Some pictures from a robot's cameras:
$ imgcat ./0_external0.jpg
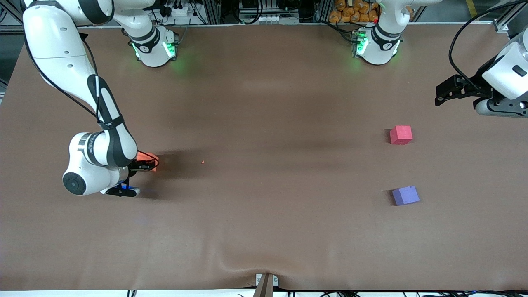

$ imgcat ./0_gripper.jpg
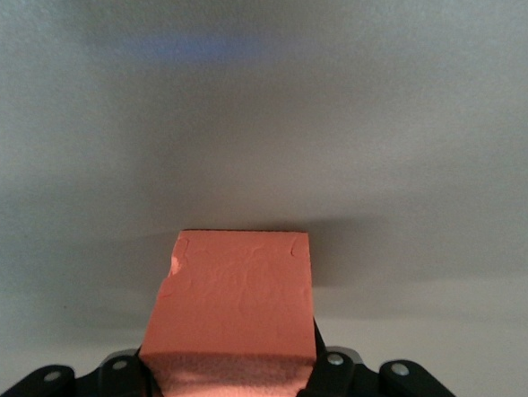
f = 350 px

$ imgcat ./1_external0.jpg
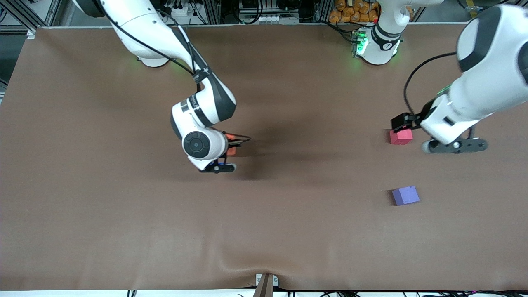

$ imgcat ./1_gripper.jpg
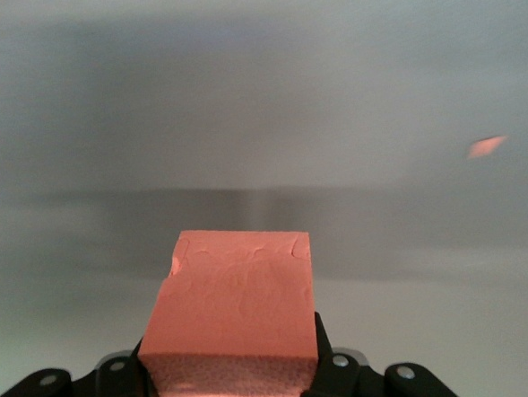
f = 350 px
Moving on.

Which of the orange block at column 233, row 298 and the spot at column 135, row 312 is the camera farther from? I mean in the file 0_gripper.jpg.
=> The spot at column 135, row 312.
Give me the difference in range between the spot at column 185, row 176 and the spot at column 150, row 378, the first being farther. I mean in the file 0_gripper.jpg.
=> 27 millimeters.
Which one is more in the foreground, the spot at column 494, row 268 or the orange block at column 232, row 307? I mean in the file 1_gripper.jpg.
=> The orange block at column 232, row 307.
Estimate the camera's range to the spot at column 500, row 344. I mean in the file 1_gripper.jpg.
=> 271 millimeters.
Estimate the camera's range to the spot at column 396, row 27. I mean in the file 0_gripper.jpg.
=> 112 millimeters.
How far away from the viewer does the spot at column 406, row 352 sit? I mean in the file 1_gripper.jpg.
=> 284 millimeters.
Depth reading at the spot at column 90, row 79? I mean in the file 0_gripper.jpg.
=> 127 millimeters.
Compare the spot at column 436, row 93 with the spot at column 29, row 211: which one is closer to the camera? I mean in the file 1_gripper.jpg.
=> The spot at column 436, row 93.
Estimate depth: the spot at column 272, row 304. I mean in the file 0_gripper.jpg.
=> 128 millimeters.
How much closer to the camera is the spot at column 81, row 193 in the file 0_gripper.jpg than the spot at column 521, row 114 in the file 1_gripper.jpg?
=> 30 millimeters.
